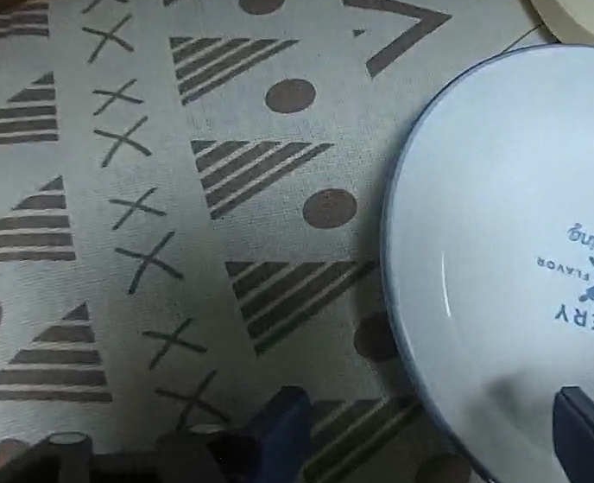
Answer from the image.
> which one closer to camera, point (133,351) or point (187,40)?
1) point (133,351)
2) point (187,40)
1
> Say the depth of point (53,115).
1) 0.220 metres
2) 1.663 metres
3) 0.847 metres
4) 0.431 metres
1
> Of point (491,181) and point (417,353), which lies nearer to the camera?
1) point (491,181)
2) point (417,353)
2
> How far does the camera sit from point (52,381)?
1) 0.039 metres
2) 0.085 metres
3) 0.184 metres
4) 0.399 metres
3
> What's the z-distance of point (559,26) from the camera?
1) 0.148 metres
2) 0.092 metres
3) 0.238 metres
3
